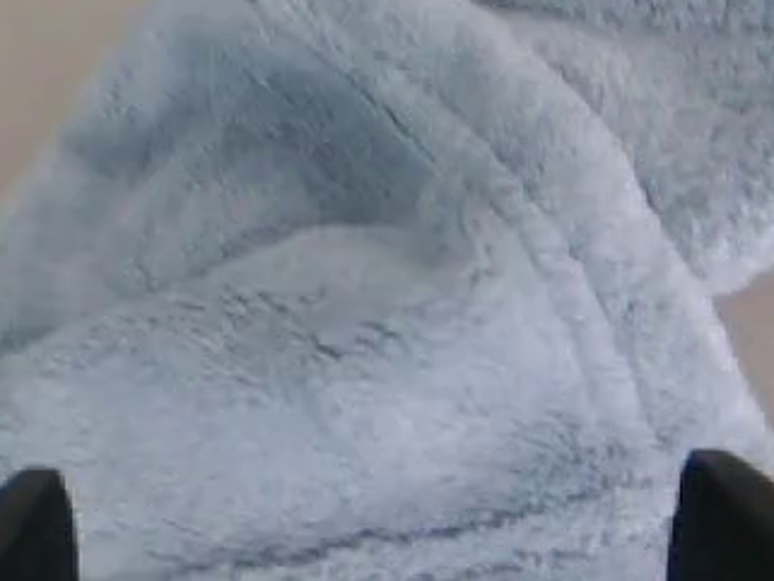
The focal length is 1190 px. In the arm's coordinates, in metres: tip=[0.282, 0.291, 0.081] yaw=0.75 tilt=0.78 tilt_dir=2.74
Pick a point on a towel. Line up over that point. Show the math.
Towel: pixel (399, 326)
Spot straight below the gripper: (514, 576)
Gap right in the picture ≈ -0.013 m
Gap up in the picture ≈ 0.035 m
Picture right, in the arm's axes = (cos(yaw), sin(yaw)) = (cos(0.75), sin(0.75)) = (0.732, 0.682)
Picture up, in the arm's axes = (-sin(yaw), cos(yaw)) = (-0.682, 0.732)
Move = gap right × picture right + gap up × picture up = -0.013 × (0.732, 0.682) + 0.035 × (-0.682, 0.732) = (-0.033, 0.017) m
New position = tip + move = (0.282, 0.291) + (-0.033, 0.017) = (0.249, 0.308) m
Length of the move = √((-0.033)² + 0.017²) = 0.037 m
Lined up before moving (within 0.02 m)? 0.037 ≥ 0.02, so no
